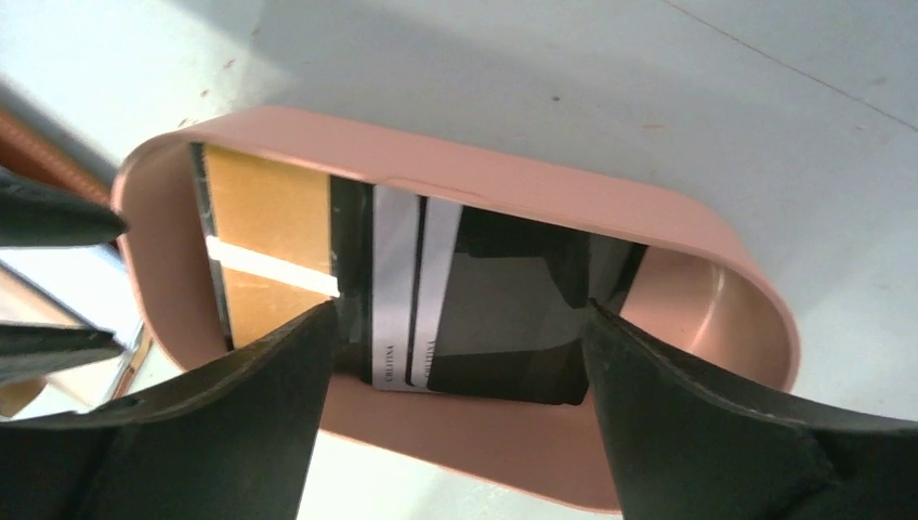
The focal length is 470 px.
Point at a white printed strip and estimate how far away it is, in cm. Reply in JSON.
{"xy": [396, 203], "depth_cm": 13.4}
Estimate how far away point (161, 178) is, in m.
0.138
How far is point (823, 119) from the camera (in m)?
0.120
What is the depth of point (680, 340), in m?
0.155
